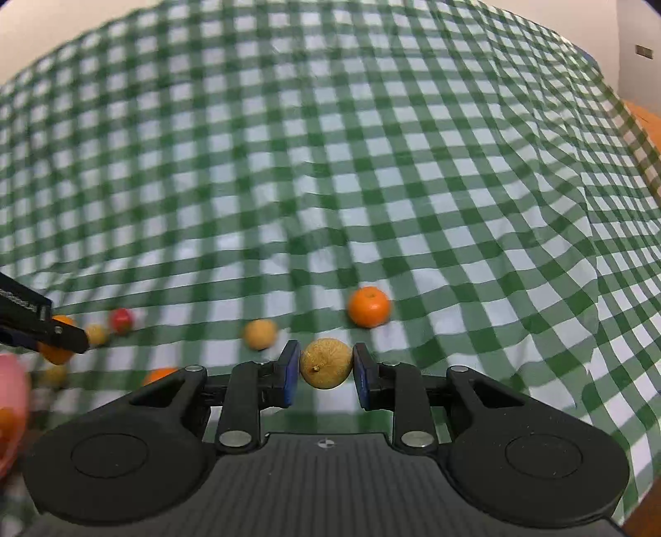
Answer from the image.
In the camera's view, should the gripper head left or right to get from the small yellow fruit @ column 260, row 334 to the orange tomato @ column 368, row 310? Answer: right
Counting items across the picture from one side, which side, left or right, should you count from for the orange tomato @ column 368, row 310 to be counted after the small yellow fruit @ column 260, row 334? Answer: left
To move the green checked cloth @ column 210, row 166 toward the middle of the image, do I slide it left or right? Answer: right
